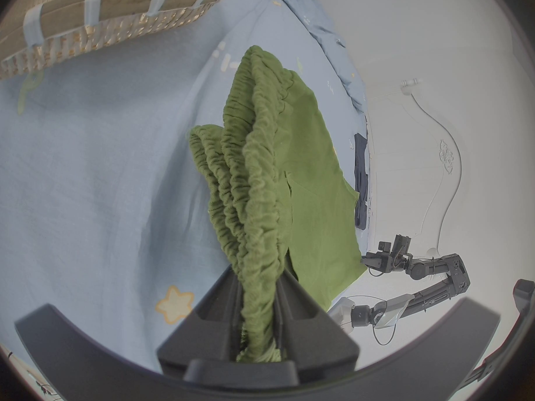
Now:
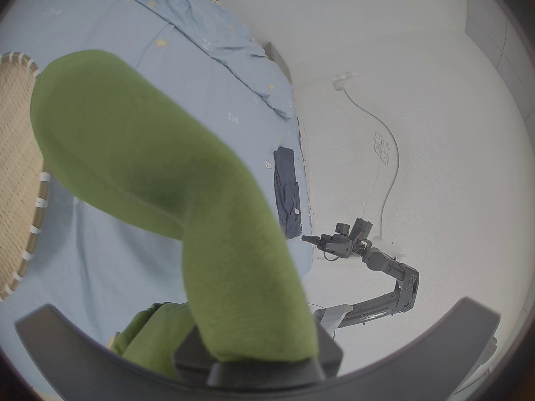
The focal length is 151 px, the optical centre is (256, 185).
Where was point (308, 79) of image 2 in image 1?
[375, 81]
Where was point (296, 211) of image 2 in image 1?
[365, 202]
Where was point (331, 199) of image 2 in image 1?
[393, 202]
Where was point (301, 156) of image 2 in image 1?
[368, 154]
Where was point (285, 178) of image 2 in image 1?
[361, 165]
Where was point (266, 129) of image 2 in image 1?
[348, 112]
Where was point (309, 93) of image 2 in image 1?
[376, 94]
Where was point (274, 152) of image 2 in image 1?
[355, 135]
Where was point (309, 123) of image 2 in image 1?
[377, 123]
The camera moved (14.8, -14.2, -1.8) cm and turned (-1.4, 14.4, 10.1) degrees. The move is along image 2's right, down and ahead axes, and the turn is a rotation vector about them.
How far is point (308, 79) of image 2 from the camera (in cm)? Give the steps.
In image 1: (375, 81)
Lens distortion: too large to triangulate
Depth ≈ 120.6 cm
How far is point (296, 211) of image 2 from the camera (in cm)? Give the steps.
In image 1: (365, 202)
Lens distortion: too large to triangulate
Depth ≈ 72.6 cm
